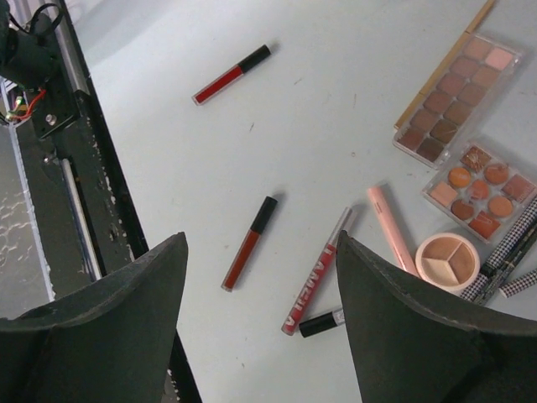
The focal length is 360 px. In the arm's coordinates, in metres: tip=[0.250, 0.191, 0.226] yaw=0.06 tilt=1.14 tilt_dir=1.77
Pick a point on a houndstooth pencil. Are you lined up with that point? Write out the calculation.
Houndstooth pencil: at (531, 277)
Spot straight below the gripper: (326, 266)
Offset right in the picture: about 0.167 m
Offset up in the picture: about -0.012 m
Picture right, in the arm's axes = (cos(yaw), sin(yaw)) = (cos(0.06), sin(0.06)) = (0.998, 0.060)
Picture up, in the arm's axes = (-sin(yaw), cos(yaw)) = (-0.060, 0.998)
Move = offset right * picture right + offset up * picture up = 0.167 * (0.998, 0.060) + (-0.012) * (-0.060, 0.998) = (0.167, -0.002) m
New position = tip + move = (0.250, 0.191) + (0.167, -0.002) = (0.417, 0.189) m
Length of the move = sqrt(0.167^2 + (-0.002)^2) = 0.167 m
Lined up (within 0.02 m)? 0.167 >= 0.02, so no
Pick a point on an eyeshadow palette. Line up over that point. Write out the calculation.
Eyeshadow palette: at (479, 189)
Spot straight below the gripper: (326, 266)
Offset right in the picture: about 0.137 m
Offset up in the picture: about 0.064 m
Picture right, in the arm's axes = (cos(yaw), sin(yaw)) = (cos(0.06), sin(0.06)) = (0.998, 0.060)
Picture up, in the arm's axes = (-sin(yaw), cos(yaw)) = (-0.060, 0.998)
Move = offset right * picture right + offset up * picture up = 0.137 * (0.998, 0.060) + 0.064 * (-0.060, 0.998) = (0.133, 0.072) m
New position = tip + move = (0.250, 0.191) + (0.133, 0.072) = (0.383, 0.263) m
Length of the move = sqrt(0.133^2 + 0.072^2) = 0.151 m
Already lined up (within 0.02 m)? 0.151 >= 0.02, so no
